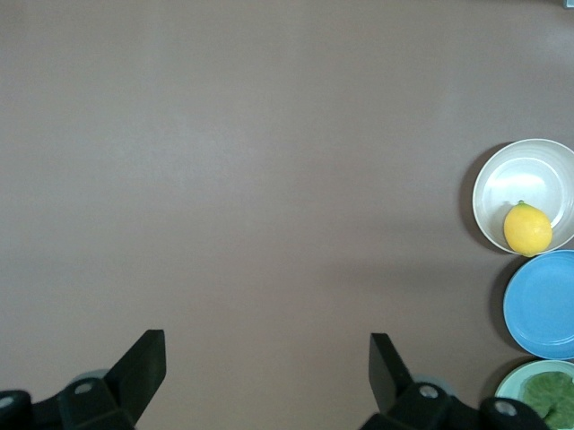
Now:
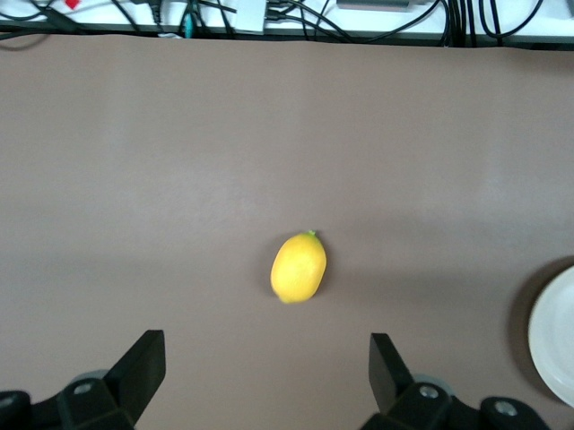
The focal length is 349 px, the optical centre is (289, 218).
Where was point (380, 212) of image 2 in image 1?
[364, 112]
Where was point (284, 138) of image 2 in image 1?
[290, 56]
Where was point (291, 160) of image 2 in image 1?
[295, 73]
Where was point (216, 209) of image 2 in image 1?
[239, 113]
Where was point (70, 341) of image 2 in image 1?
[128, 221]
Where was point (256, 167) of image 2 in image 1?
[268, 79]
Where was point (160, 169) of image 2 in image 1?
[194, 83]
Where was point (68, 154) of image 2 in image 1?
[119, 72]
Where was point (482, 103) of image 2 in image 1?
[442, 25]
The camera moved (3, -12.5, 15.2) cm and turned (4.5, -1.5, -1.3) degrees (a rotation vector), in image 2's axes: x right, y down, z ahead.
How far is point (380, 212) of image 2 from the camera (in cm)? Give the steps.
Same point in image 1: (364, 112)
Lens distortion: small
Corrected for the turn = (364, 112) rotated by (-4.5, 1.5, 1.3) degrees = (374, 143)
Shift in y = 143 − 212 = -69 px
Pixels from centre = 143 − 218 = -75 px
Depth = (focal length × move down − pixels from centre × move ahead) / shift = (349 × (-12.5) − (-75) × 15.2) / (-69) = (-4362.5 − (-1140)) / (-69) = -3222.5 / (-69) = 46.7 cm
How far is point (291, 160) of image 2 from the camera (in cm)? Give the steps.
Same point in image 1: (295, 73)
Lens distortion: small
Corrected for the turn = (295, 73) rotated by (-4.5, 1.5, 1.3) degrees = (307, 104)
Shift in y = 104 − 160 = -56 px
Pixels from centre = 104 − 218 = -114 px
Depth = (focal length × move down − pixels from centre × move ahead) / shift = (349 × (-12.5) − (-114) × 15.2) / (-56) = (-4362.5 − (-1732.8)) / (-56) = -2629.7 / (-56) = 47.0 cm
